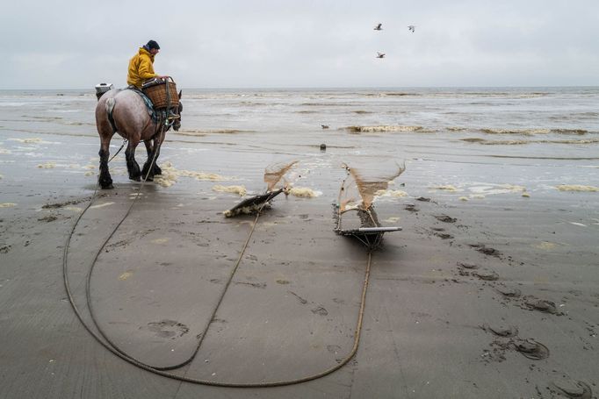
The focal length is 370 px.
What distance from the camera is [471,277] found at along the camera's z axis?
358 cm

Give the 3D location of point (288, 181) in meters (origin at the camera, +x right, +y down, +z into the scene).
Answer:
(-0.22, -0.37, 7.33)

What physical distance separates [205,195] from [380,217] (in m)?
2.93

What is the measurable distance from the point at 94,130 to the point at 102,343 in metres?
15.4

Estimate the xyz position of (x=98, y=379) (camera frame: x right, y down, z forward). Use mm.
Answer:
(-1261, 1131, 2318)

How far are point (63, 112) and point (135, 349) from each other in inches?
1123

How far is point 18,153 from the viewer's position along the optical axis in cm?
976

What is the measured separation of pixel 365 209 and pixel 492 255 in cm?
181

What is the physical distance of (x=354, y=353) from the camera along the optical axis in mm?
2549

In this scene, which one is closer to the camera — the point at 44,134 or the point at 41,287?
the point at 41,287

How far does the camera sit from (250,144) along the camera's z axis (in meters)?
12.2

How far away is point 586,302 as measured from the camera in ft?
10.4

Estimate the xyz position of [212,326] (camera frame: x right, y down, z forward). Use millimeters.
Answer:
(-668, 973, 2820)

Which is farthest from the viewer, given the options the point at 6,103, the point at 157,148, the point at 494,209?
the point at 6,103

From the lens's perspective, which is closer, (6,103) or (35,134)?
(35,134)

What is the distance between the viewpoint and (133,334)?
273 centimetres

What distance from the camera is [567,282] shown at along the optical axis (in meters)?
3.49

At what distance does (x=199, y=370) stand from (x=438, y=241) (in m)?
3.13

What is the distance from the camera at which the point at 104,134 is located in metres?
6.79

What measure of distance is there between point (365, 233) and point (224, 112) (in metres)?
25.0

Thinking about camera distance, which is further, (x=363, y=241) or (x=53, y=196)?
(x=53, y=196)

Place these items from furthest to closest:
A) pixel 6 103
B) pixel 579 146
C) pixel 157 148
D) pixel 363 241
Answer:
1. pixel 6 103
2. pixel 579 146
3. pixel 157 148
4. pixel 363 241

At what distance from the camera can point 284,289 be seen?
335 centimetres
